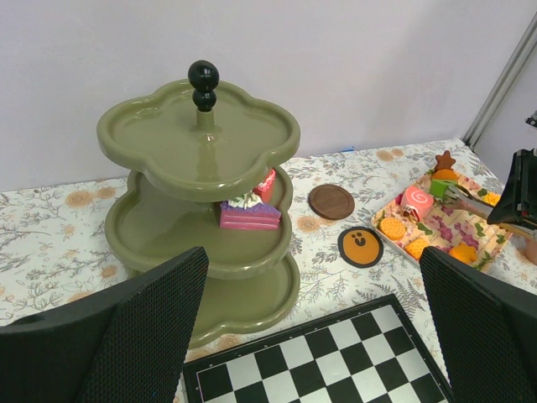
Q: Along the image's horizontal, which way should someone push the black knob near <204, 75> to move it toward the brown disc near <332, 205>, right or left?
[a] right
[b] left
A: [a] right
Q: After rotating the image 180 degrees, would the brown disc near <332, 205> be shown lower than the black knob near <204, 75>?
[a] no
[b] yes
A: [a] no
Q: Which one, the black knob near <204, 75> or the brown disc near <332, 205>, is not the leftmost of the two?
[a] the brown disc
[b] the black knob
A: [a] the brown disc
